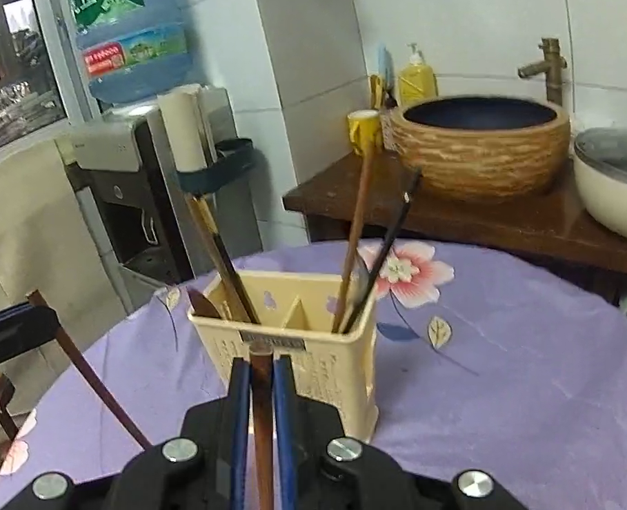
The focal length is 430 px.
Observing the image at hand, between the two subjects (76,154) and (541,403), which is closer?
(541,403)

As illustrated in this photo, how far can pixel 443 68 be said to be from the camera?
1.02m

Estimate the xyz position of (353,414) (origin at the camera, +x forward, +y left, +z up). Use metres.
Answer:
(0.332, -0.035, -0.131)

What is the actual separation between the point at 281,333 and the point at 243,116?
79.0cm

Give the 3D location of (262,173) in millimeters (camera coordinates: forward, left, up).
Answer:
(1035, 125, 203)

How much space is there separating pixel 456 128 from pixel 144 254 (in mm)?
882

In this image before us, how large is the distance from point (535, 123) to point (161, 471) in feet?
3.21

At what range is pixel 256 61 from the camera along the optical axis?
86.5 centimetres

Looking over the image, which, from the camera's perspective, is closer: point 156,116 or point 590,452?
point 590,452

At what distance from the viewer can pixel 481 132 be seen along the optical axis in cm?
65.8

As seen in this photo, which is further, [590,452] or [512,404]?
[512,404]

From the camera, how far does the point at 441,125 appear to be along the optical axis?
0.94m

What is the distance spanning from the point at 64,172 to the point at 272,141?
562 millimetres

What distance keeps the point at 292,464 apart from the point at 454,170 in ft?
2.33

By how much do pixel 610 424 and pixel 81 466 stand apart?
1.777 feet

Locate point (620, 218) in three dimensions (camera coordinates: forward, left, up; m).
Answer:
(0.536, -0.487, 0.058)

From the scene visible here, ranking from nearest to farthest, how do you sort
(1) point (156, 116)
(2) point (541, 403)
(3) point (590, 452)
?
(3) point (590, 452)
(2) point (541, 403)
(1) point (156, 116)

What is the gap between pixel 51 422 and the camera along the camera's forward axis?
1.390ft

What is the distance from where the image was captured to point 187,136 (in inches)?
31.25

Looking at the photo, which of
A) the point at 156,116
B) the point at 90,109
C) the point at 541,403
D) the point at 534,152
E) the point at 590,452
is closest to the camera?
the point at 590,452

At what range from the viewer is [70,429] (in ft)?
1.36

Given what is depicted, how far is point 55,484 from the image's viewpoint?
0.06 metres

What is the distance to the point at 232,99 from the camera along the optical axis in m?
0.96
